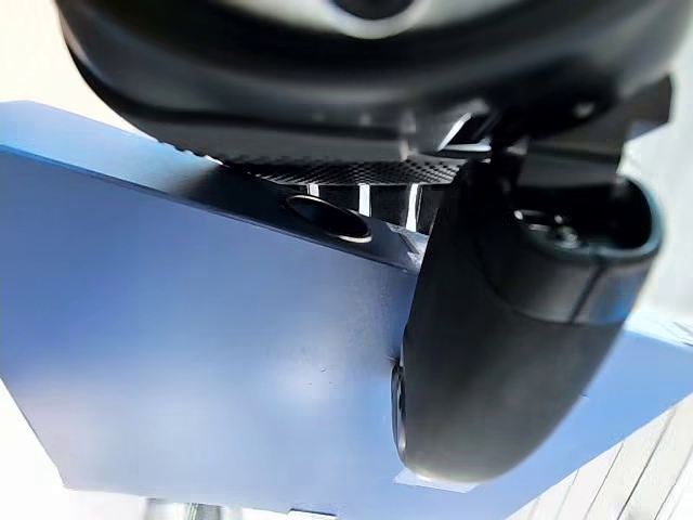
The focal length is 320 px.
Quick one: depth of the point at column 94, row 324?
Estimated at 104 millimetres.

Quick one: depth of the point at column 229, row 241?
Estimated at 84 millimetres.

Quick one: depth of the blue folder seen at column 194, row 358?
Estimated at 113 millimetres.

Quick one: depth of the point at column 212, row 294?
Estimated at 95 millimetres.

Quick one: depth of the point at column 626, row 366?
Estimated at 120 millimetres.

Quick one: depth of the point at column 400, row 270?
Estimated at 87 millimetres.

